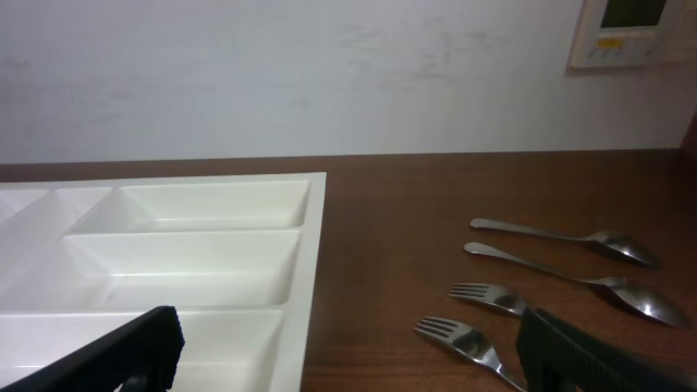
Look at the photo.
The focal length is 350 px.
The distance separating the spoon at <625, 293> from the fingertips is 333 mm.
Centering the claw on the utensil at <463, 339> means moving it 91 mm to the right and 145 mm down.
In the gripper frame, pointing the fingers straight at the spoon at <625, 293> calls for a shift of 247 mm to the right and 137 mm down.
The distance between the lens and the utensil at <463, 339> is 274 mm.
